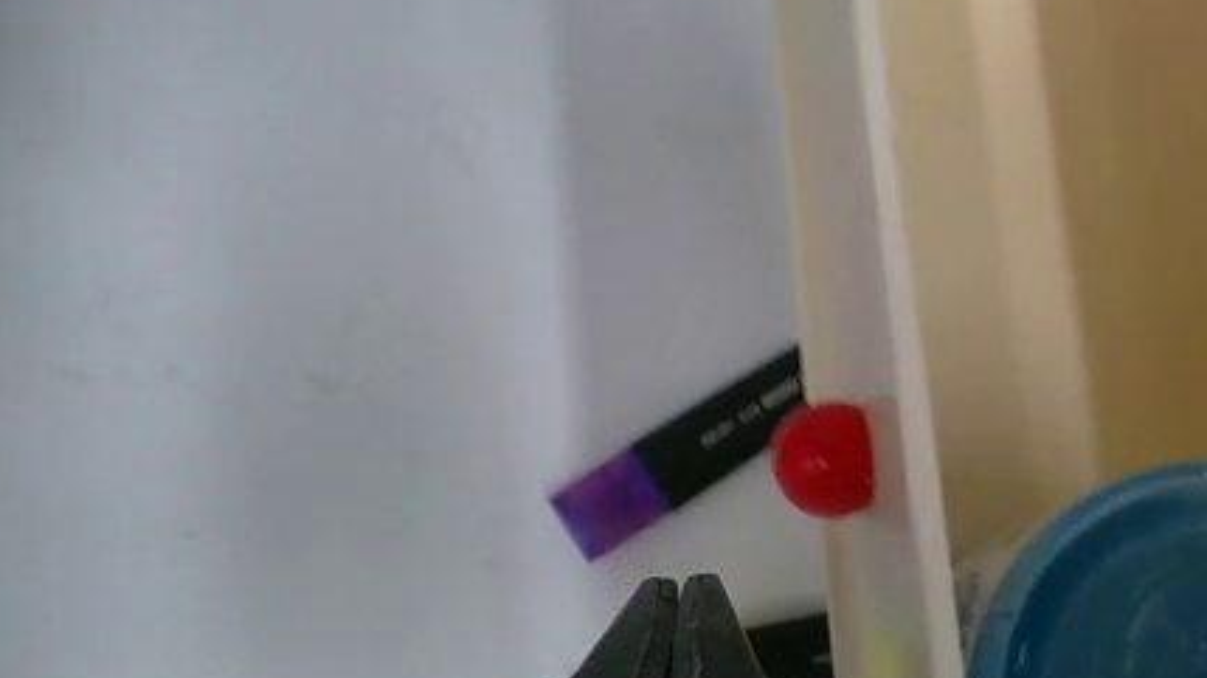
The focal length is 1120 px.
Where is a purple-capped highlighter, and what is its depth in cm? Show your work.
Pixel: (721, 434)
Endpoints: (669, 419), (711, 486)
Size in pixels = √((711 − 669)² + (486 − 419)²) = 79 px
Real size ≈ 2.6 cm
Depth = focal length × real size ÷ size in pixels = 1120 × 2.6 ÷ 79 = 36.9 cm
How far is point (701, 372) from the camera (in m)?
0.386
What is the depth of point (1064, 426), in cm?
21.6
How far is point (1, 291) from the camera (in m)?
0.373
